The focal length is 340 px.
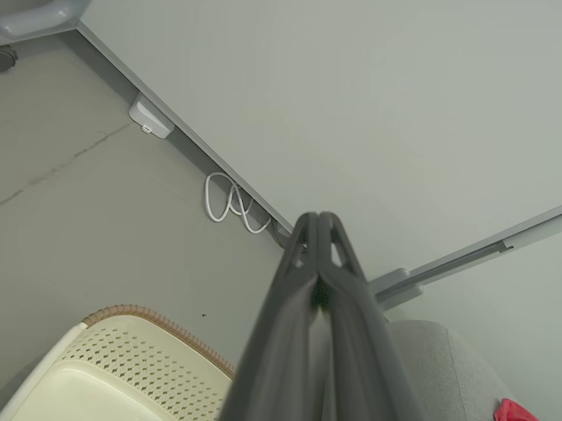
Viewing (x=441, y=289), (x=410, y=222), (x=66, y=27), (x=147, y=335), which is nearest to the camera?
(x=147, y=335)

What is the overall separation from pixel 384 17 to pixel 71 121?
594 millimetres

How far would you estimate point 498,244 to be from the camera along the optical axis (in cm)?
79.6

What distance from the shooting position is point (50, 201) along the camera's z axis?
22.27 inches

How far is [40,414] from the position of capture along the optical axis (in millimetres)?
422

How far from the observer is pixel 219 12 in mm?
615

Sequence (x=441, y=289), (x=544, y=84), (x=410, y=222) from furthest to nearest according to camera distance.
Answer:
(x=441, y=289) → (x=410, y=222) → (x=544, y=84)

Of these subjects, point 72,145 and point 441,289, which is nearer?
point 72,145

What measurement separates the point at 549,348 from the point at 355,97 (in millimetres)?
1018

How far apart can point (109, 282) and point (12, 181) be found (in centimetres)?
20.2

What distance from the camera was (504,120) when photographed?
2.002 feet

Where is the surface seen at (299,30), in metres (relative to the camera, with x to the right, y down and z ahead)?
(0.033, -0.327, 0.603)

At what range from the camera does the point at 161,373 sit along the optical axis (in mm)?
479

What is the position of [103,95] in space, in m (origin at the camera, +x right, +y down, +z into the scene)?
(-0.365, -0.240, 0.741)

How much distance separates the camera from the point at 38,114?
0.618 meters

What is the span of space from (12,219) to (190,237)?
0.291 meters

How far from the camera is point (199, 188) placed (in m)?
0.821

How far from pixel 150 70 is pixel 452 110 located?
612mm

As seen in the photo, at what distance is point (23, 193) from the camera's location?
0.541 meters

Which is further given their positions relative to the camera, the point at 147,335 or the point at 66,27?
the point at 66,27

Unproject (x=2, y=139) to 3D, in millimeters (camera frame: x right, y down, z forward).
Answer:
(-422, -109, 556)

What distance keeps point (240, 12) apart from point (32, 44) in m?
0.400

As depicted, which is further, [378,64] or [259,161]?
[259,161]
